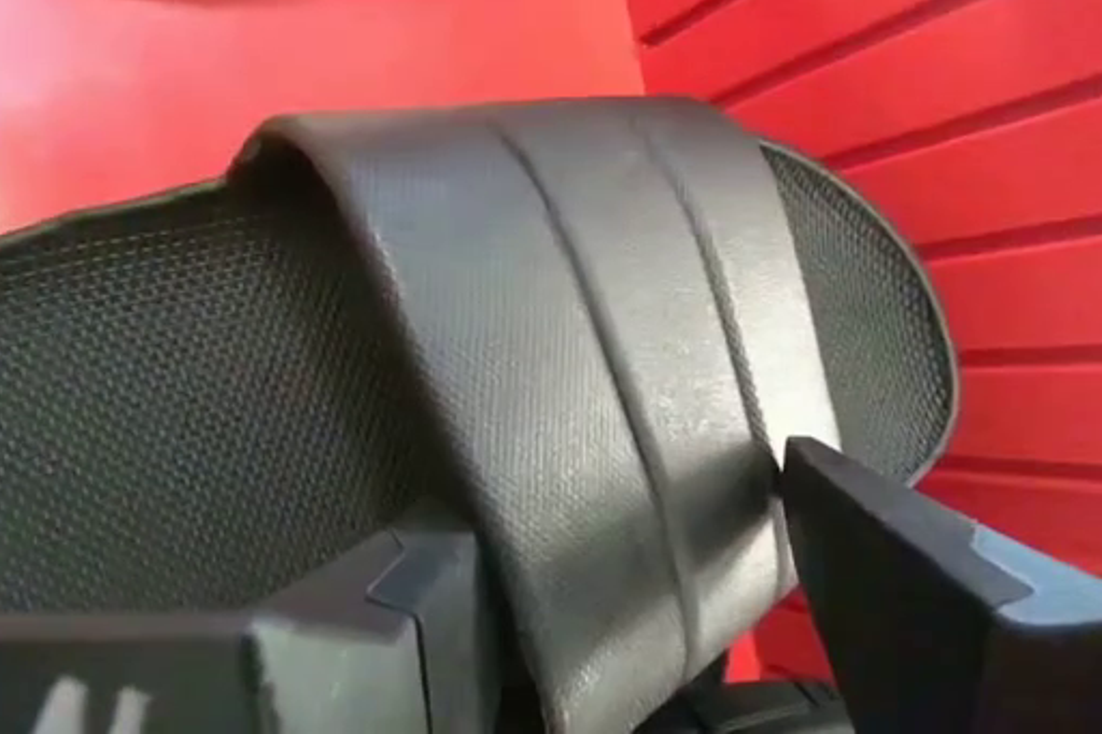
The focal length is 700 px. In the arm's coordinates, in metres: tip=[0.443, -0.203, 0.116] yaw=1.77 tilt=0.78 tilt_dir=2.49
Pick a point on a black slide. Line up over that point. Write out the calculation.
Black slide: at (543, 390)
Where the gripper would land: (670, 467)
Error right in the image ~ -0.023 m
Error up in the image ~ 0.011 m
Image right, in the arm's axes = (cos(yaw), sin(yaw)) = (cos(1.77), sin(1.77)) = (-0.198, 0.980)
Image up, in the arm's axes = (-sin(yaw), cos(yaw)) = (-0.980, -0.198)
Move = error right * image right + error up * image up = -0.023 * (-0.198, 0.980) + 0.011 * (-0.980, -0.198) = (-0.006, -0.025) m
Goal = tip + move = (0.443, -0.203) + (-0.006, -0.025) = (0.437, -0.228) m
Distance to move = sqrt((-0.006)**2 + (-0.025)**2) = 0.026 m
Already lined up (within 0.02 m)? 0.026 >= 0.02, so no
